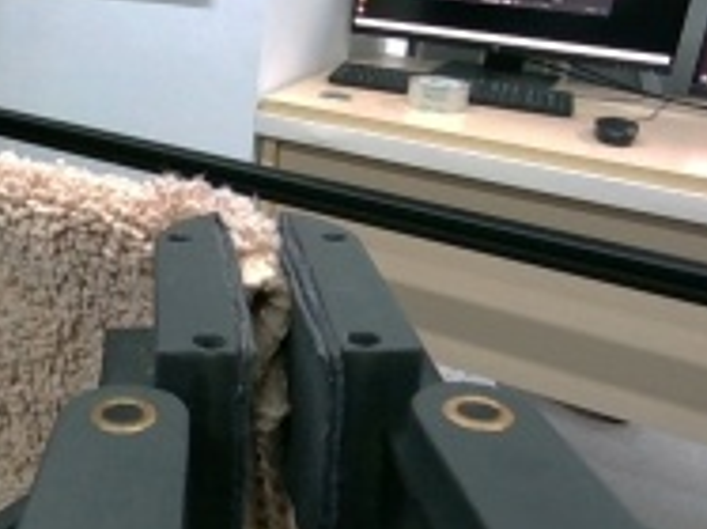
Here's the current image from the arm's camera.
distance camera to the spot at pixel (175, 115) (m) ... 1.47
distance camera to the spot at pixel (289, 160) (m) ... 1.45
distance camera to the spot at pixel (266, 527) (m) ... 0.09
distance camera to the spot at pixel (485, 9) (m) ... 1.67
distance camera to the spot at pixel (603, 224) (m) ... 1.31
